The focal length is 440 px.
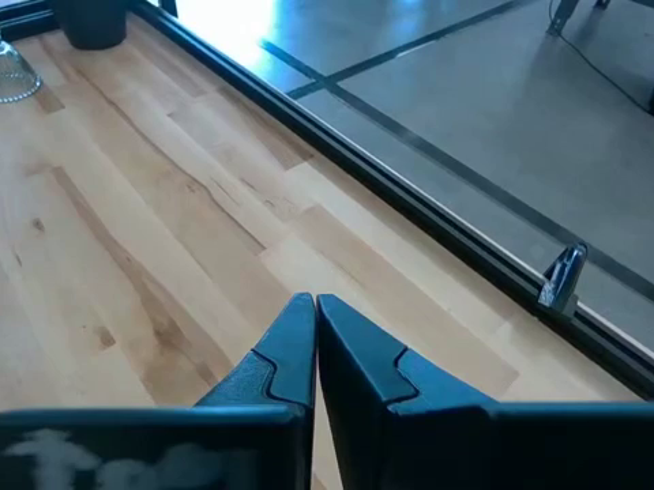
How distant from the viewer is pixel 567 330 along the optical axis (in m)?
0.363

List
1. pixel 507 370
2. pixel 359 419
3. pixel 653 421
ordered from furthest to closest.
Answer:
pixel 507 370, pixel 359 419, pixel 653 421

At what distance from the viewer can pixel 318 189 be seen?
447mm

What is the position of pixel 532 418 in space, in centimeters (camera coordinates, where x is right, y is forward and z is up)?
(1.6, 3.6, -1.4)

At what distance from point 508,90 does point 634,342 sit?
214.8cm

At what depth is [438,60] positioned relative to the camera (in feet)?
7.802

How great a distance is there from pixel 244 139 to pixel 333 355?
43.5 cm

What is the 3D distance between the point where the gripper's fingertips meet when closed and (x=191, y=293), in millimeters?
270

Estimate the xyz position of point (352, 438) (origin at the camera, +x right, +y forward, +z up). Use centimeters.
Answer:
(0.4, 7.8, -3.4)

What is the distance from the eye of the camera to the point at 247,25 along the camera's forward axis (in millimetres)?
2551

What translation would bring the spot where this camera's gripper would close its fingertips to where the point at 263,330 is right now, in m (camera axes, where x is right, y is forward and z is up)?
(-0.049, 0.233, -0.049)

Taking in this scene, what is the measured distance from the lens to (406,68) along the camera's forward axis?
2311 mm

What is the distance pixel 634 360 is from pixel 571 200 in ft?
5.217

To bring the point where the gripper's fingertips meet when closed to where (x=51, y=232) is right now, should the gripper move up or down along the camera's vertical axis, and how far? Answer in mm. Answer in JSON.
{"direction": "up", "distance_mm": 30}

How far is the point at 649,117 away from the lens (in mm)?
2165

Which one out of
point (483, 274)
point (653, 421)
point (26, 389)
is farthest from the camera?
point (483, 274)

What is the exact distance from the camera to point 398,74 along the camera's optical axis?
2268mm

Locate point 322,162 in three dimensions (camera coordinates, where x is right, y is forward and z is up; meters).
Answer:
(-0.006, 0.474, 0.088)

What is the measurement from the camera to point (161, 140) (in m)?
0.472

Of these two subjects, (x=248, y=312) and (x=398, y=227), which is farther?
(x=398, y=227)

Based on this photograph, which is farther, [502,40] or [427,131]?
[502,40]

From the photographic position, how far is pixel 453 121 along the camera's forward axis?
2033mm

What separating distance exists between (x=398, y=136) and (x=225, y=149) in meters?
1.558

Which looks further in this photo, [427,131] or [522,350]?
[427,131]

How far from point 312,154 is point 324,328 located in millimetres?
408

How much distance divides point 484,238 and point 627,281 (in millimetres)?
1403

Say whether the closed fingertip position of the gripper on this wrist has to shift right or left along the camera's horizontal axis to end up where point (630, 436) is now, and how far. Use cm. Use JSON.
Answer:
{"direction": "right", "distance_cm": 2.5}
